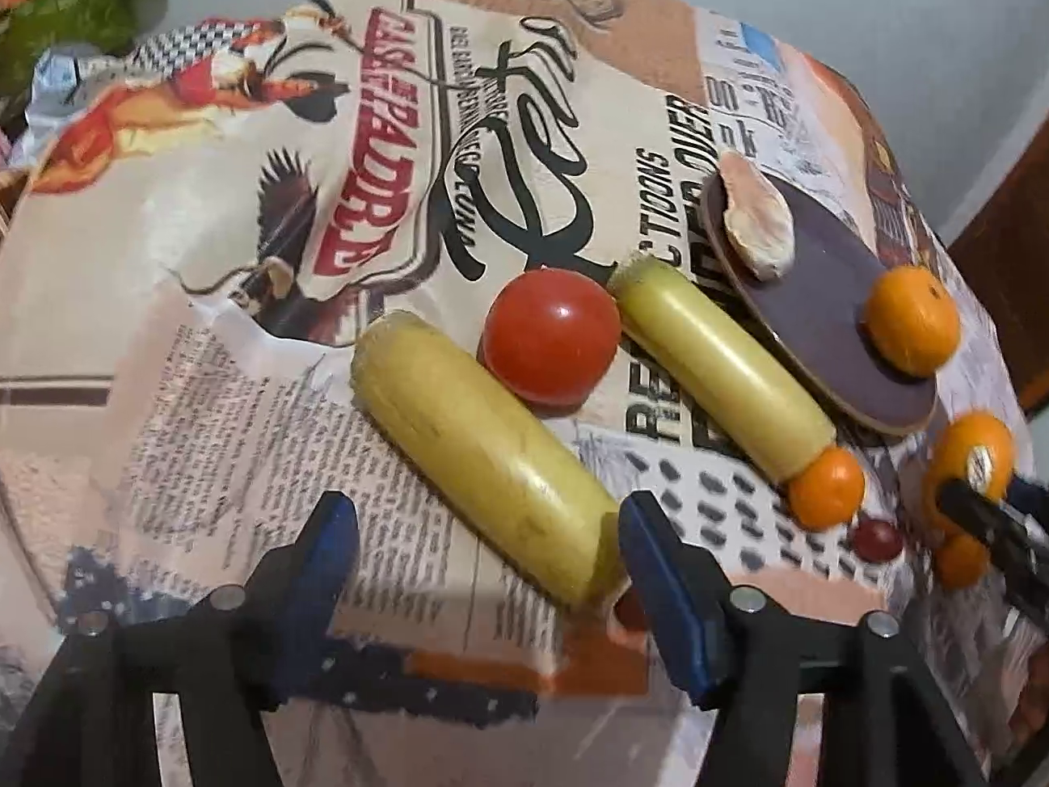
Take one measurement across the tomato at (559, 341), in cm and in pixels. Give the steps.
Physical size ~ 4.6 cm
Endpoints: (498, 294), (604, 376)
Size in the image = sqrt((604 - 498)**2 + (376 - 294)**2) = 134 px
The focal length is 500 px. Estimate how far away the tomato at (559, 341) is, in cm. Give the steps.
Distance = focal length * physical size / size in the image = 500 * 4.6 / 134 = 17.2 cm
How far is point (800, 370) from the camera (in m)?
0.185
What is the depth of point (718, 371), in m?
0.176
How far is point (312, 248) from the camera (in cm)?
19.6
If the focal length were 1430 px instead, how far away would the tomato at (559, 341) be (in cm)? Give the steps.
Distance = focal length * physical size / size in the image = 1430 * 4.6 / 134 = 49.1 cm
